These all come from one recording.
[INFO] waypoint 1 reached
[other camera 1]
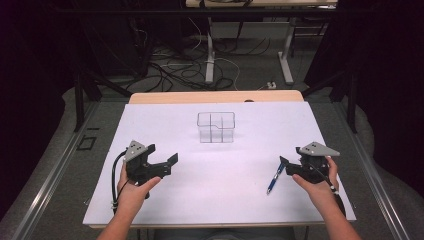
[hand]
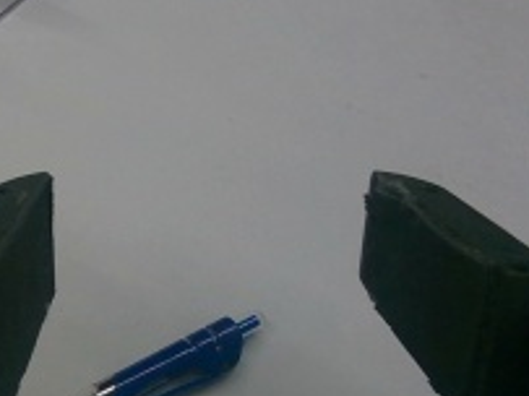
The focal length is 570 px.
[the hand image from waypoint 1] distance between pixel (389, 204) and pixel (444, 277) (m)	0.016
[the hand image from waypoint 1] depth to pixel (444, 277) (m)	0.082
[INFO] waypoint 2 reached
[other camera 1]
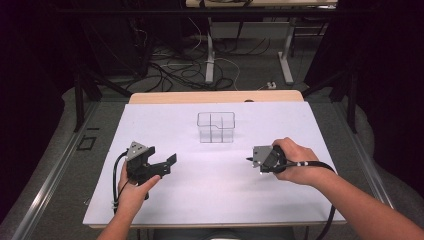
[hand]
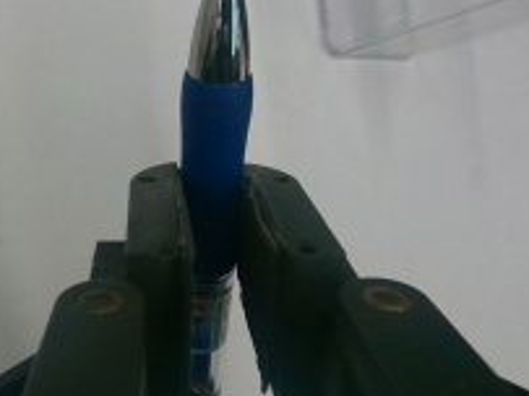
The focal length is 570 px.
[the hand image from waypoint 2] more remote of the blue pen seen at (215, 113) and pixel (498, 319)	pixel (498, 319)
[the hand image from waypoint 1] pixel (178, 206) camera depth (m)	0.222
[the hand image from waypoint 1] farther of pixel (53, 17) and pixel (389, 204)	pixel (53, 17)
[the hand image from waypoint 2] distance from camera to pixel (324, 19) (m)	0.256
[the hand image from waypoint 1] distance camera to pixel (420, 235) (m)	0.086
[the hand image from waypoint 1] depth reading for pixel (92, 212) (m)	0.211
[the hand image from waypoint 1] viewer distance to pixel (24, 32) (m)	0.263
